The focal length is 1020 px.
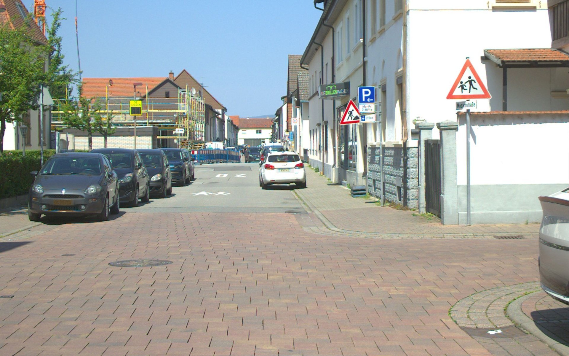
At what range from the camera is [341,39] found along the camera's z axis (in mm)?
47359

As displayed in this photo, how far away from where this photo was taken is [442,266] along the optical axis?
12.7 meters

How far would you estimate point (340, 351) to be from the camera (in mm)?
7881

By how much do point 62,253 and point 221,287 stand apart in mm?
4572

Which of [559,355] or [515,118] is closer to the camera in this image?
[559,355]

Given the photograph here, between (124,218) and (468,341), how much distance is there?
15.1m

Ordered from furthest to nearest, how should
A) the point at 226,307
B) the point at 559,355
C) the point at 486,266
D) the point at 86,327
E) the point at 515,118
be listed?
the point at 515,118
the point at 486,266
the point at 226,307
the point at 86,327
the point at 559,355

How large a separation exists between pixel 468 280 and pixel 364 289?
1.36 meters

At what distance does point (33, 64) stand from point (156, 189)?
6.12m

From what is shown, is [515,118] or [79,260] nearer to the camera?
[79,260]

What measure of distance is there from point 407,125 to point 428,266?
12678mm

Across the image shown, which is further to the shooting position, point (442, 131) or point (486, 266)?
point (442, 131)

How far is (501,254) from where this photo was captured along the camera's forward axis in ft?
45.4

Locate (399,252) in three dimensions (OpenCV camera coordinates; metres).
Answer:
(1.62, 1.07, 14.04)

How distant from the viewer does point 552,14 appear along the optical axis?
22.6 metres

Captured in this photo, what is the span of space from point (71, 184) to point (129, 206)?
635cm

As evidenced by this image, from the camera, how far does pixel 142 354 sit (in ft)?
25.2

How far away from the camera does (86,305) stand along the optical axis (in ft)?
32.8

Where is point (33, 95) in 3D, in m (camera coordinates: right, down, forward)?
(-6.39, -2.02, 26.08)

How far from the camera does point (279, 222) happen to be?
2156 centimetres

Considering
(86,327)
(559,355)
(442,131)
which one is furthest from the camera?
(442,131)

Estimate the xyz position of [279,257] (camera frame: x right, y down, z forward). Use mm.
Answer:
(-50, 1097, 13526)

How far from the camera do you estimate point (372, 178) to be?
31.6 meters
